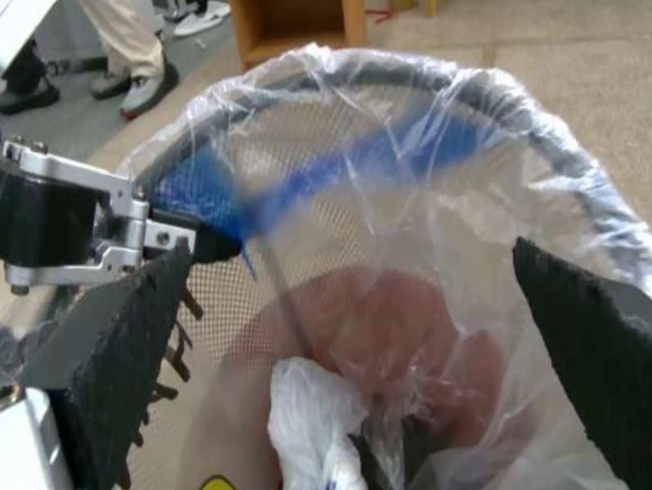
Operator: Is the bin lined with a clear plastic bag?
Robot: Yes, a clear plastic bag lines the bin.
Operator: Taking 500 mm as the threshold, is the point at column 212, row 256 beyond it from the camera?
Robot: Nope
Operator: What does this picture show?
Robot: It shows a close view from a gripper looking down into a lined mesh bin with some items in it.
Operator: From where this photo was taken, how far away is the point at column 130, row 256? Roughly is fine.
Robot: Approximately 185 mm.
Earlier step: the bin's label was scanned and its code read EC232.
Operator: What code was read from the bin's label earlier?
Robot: The code read from the label was EC232.
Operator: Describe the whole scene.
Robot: A gripper with dark fingers is held over a mesh bin lined with a clear plastic bag, and a blurry blue object is near the gripper. Inside the bin there is a crumpled white plastic item and something reddish. People's feet and a wooden piece of furniture can be seen on the floor behind it.
Operator: How far away from the viewer does the point at column 290, row 332 sit? Roughly is fine.
Robot: Roughly 295 mm.
Operator: what is distance of the white packet at column 318, row 430 to the camera
Roughly is fine.
Robot: 285 mm, roughly.
